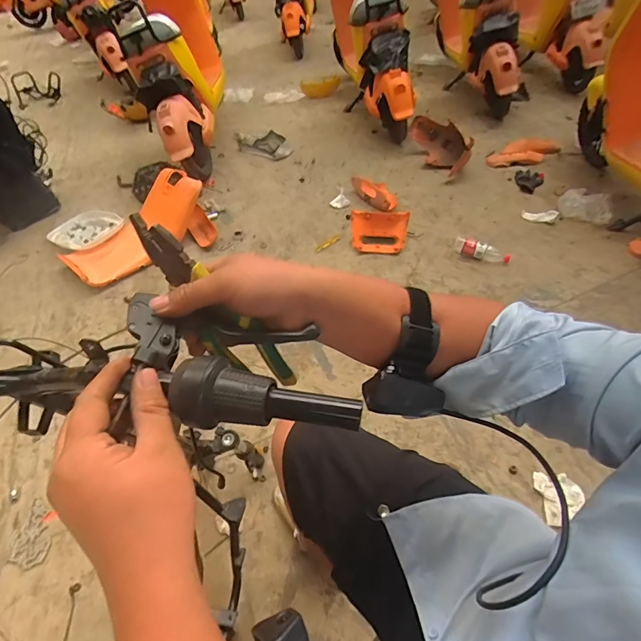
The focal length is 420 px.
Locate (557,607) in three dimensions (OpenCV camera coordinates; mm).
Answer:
(155, 188, 274)

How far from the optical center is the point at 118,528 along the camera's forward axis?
0.749 ft

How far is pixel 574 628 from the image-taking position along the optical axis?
0.253 m

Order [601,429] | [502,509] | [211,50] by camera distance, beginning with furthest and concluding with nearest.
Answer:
[211,50] → [502,509] → [601,429]

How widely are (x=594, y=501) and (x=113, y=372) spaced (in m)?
0.359

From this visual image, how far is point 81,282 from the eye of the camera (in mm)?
1692

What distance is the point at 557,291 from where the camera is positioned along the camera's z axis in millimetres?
1633

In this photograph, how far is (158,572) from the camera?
0.755ft

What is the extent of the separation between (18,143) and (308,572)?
207.2 centimetres

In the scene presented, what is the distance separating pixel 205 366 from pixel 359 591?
42.4 cm

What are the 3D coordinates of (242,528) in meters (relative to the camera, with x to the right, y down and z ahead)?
(-0.196, 0.521, 1.048)

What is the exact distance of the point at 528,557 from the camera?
18.35 inches

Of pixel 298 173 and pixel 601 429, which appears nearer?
pixel 601 429

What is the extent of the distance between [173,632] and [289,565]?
857 millimetres

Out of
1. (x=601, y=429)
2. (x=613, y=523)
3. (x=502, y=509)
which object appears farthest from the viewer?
(x=502, y=509)

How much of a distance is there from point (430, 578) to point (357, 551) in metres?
0.097

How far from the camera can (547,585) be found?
29.5 centimetres

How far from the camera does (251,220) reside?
1936 mm

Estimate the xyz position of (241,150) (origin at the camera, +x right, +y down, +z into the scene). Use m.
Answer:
(-0.443, -0.948, 2.332)

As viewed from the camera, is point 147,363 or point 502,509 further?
point 502,509

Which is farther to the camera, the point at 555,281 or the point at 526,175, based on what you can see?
the point at 526,175

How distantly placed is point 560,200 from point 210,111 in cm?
179.2

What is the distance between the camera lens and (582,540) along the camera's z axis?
11.50 inches
